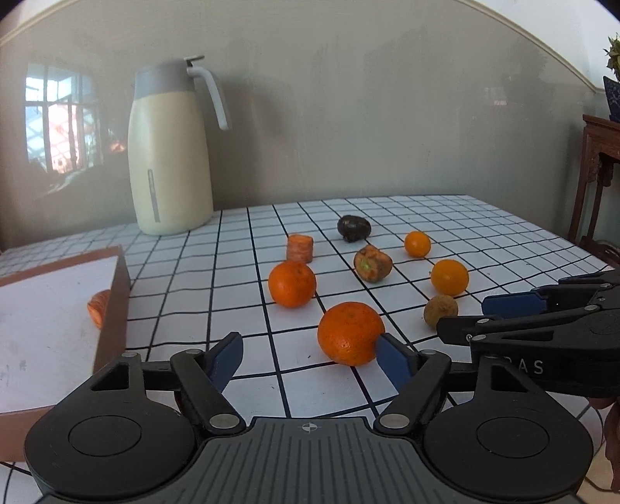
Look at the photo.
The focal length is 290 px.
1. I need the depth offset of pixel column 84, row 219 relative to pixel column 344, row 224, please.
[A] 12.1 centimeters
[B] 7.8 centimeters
A
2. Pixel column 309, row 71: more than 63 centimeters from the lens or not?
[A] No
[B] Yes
A
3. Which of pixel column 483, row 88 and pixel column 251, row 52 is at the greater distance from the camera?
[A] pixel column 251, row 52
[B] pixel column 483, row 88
B
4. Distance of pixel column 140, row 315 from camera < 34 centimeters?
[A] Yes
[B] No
A
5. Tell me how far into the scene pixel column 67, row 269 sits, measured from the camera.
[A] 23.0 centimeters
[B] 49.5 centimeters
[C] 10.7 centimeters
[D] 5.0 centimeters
A
